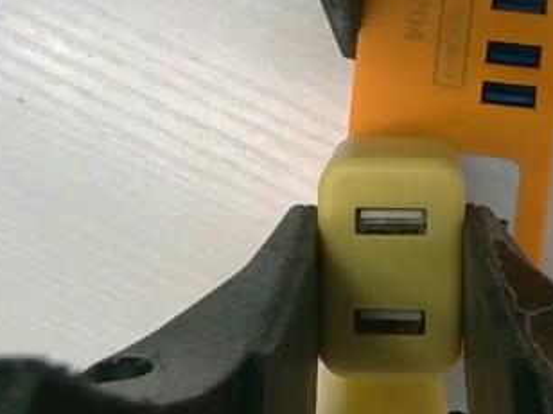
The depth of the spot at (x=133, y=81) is 22.3 centimeters.
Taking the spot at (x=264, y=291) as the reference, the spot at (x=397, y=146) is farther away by 4.4 centimeters.
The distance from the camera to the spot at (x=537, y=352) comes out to 7.7 centimeters.
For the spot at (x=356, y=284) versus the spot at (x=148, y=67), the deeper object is the spot at (x=148, y=67).
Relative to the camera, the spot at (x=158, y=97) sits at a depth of 22.2 centimeters.
